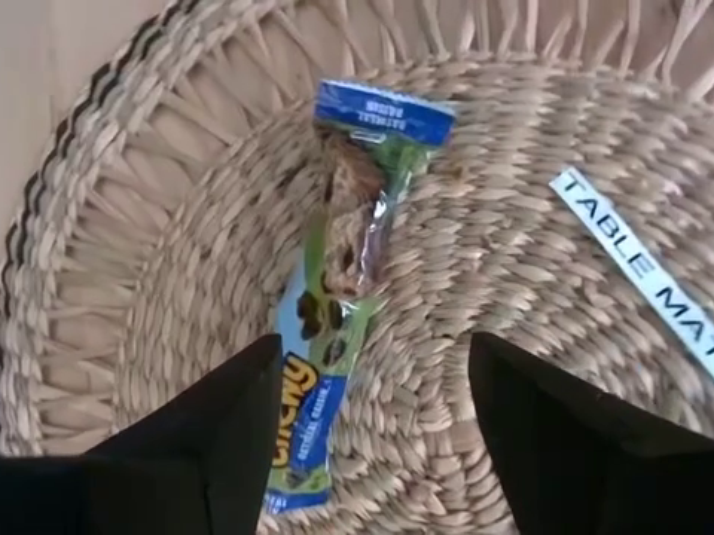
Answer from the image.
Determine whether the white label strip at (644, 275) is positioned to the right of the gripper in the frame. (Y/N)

Y

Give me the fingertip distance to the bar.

38 millimeters

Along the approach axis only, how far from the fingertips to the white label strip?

40 millimeters

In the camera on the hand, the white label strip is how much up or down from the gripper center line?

Up by 3 millimeters

